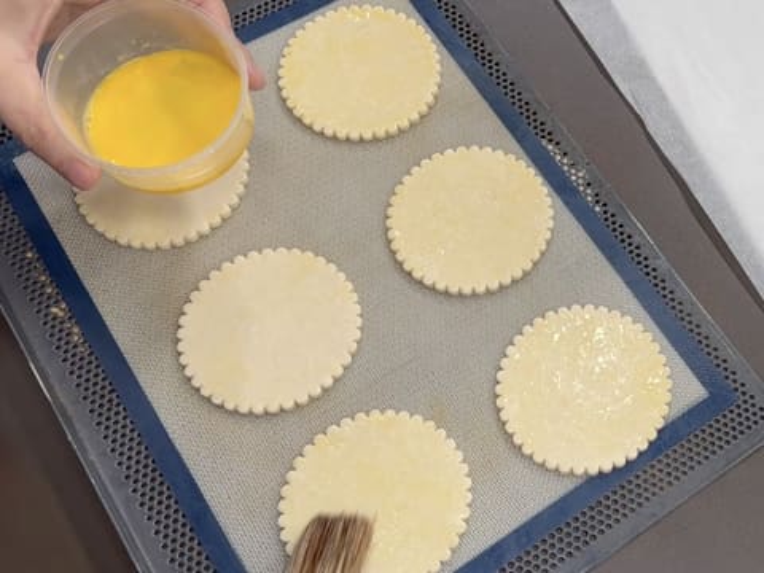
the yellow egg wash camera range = 83.5 centimetres.
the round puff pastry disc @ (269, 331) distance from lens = 84.1 centimetres.
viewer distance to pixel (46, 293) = 86.1 centimetres.
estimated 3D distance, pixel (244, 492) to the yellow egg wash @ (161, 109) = 22.1 centimetres.
